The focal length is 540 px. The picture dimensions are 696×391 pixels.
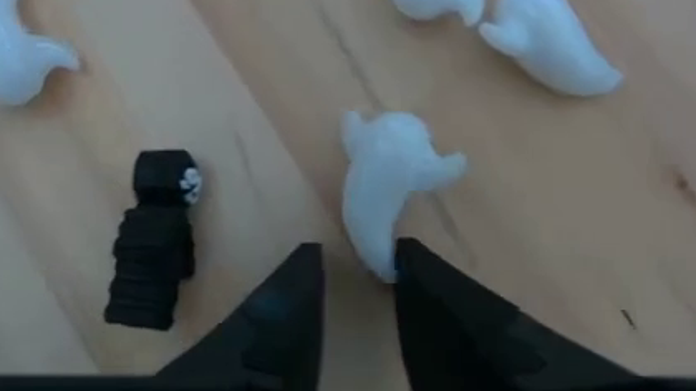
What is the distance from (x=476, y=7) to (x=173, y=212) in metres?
0.078

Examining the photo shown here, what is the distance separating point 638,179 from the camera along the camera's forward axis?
0.124 metres

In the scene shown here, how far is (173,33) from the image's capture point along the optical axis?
0.120m

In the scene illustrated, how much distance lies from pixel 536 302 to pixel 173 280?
0.076 m

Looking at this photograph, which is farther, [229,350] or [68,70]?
[68,70]

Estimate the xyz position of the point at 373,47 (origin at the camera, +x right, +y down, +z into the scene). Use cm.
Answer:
(0.6, -3.4, 12.2)

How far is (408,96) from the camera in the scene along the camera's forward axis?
4.81 inches

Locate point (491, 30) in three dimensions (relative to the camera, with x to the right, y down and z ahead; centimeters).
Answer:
(3.0, -3.4, 11.4)

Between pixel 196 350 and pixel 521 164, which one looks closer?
pixel 196 350

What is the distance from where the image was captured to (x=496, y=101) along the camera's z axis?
123 millimetres

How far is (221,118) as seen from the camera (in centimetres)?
11.9

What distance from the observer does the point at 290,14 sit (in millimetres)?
122

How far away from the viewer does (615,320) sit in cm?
12.0

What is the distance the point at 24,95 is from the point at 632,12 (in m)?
0.138

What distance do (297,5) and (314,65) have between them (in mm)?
15

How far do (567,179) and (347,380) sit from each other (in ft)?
0.212

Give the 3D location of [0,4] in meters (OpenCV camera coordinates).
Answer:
(-0.078, -0.043, 0.113)

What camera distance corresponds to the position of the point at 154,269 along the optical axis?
10.4cm

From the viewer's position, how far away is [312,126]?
12.0 centimetres

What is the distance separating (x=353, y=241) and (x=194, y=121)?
44 millimetres

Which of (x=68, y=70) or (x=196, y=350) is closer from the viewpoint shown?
(x=196, y=350)
